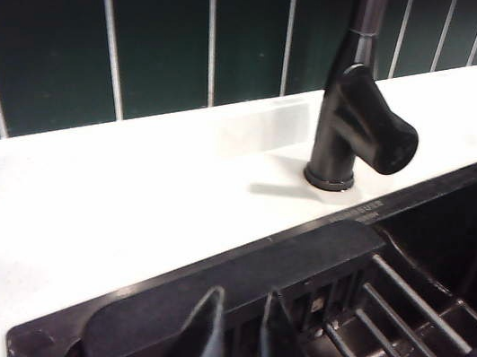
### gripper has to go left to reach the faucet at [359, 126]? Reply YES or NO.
NO

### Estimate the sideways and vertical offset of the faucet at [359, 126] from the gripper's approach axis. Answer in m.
right 0.062 m; down 0.058 m

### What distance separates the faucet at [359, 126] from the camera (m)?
0.305 m

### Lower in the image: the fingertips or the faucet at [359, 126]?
the fingertips

